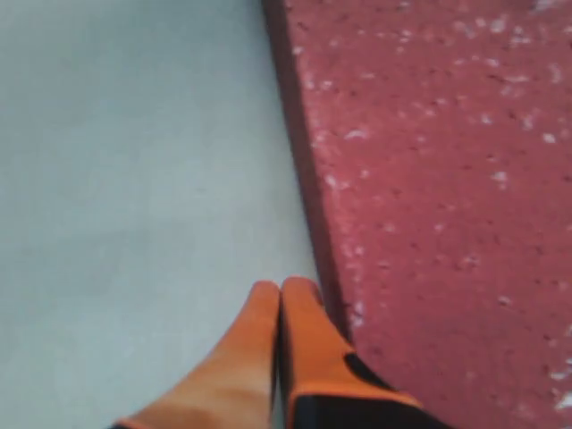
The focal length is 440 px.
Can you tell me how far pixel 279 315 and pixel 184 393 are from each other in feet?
0.12

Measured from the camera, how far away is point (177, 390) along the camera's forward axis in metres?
0.07

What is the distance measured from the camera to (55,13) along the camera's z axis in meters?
0.16

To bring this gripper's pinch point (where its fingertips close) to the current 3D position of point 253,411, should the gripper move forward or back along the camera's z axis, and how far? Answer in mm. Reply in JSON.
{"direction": "back", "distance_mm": 58}

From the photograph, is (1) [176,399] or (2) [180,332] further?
(2) [180,332]

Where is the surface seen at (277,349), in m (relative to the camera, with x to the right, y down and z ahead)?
(-0.002, 0.035, 0.101)

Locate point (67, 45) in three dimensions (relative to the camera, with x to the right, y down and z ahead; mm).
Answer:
(-76, -53, 156)

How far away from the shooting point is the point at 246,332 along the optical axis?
87mm

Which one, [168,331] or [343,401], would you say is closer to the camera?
[343,401]

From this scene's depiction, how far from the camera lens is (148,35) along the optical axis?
0.515ft

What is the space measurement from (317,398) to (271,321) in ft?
0.09

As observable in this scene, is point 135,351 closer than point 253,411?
No

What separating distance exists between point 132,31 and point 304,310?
11.8 centimetres

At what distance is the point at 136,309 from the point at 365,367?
3.99 inches

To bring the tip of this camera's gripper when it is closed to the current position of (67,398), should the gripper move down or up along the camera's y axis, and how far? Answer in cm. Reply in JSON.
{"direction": "down", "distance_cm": 3.6}

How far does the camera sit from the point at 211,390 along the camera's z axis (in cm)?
6.8

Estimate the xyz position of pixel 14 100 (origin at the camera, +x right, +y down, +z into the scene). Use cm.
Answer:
(-9.3, -3.3, 15.4)

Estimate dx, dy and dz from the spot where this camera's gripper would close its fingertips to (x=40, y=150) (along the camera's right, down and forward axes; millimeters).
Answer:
(-84, -48, 34)

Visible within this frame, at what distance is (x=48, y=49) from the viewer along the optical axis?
155mm

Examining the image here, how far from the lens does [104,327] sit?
15.3 cm

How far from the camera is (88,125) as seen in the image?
0.509 ft

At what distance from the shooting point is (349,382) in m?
0.07

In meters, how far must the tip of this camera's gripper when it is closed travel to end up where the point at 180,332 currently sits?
0.05

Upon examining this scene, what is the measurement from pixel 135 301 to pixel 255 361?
0.295 ft
